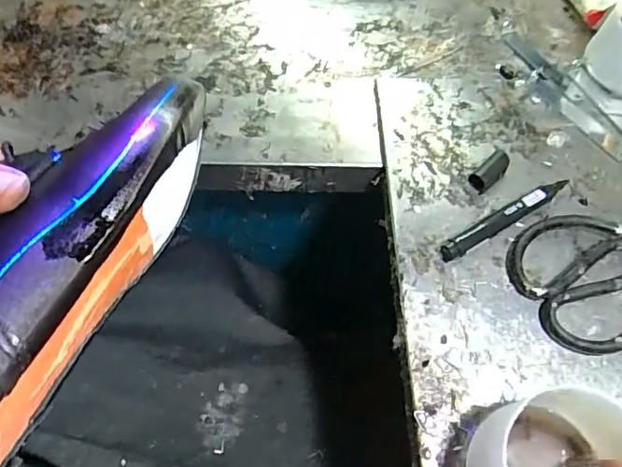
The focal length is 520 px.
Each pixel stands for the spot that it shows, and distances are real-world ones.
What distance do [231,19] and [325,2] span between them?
102mm

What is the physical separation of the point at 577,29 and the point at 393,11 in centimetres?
19.1

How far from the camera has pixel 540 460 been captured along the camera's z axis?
0.327 meters

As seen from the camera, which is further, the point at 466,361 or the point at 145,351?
the point at 145,351

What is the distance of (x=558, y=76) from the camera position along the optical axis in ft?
1.648

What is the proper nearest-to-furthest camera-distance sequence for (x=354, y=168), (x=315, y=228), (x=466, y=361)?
(x=466, y=361) → (x=354, y=168) → (x=315, y=228)

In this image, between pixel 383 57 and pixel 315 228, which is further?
pixel 315 228

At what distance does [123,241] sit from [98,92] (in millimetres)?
281

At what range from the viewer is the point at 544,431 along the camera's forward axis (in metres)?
0.336

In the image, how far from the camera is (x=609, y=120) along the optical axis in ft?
1.565

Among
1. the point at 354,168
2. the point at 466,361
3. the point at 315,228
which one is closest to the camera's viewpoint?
the point at 466,361

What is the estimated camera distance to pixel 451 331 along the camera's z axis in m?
0.368

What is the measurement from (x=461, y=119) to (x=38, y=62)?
1.274 ft

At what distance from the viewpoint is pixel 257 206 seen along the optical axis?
0.569 meters

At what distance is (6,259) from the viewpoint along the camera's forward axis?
0.193 metres

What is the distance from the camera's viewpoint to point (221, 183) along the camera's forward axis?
453 mm

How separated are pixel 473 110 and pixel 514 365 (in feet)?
0.750

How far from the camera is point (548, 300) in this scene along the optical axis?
37.4 cm

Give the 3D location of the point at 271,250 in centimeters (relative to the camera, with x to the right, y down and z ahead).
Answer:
(-4.6, 2.0, 60.0)

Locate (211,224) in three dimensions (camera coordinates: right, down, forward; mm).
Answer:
(-112, -10, 585)

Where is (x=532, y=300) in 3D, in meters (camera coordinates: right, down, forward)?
(0.163, 0.049, 0.382)

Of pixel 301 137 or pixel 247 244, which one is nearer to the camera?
pixel 301 137

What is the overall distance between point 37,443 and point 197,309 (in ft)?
0.629
